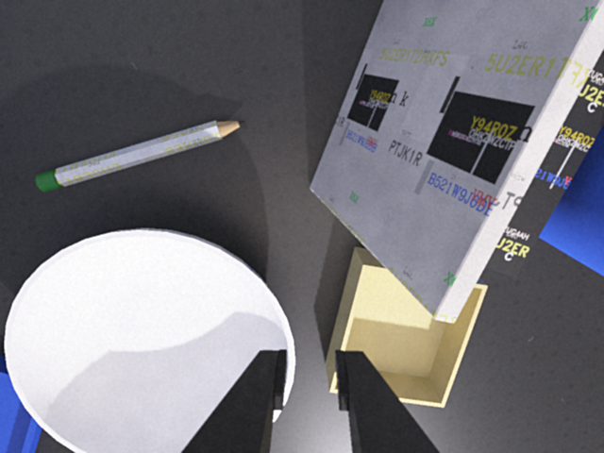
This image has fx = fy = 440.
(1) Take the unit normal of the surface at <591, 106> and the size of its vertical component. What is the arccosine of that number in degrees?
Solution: 0 degrees
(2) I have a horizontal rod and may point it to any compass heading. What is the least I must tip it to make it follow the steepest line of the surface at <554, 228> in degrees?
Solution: 90 degrees
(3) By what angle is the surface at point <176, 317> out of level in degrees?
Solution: 0 degrees
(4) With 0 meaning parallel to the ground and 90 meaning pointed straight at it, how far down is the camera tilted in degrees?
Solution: 71 degrees
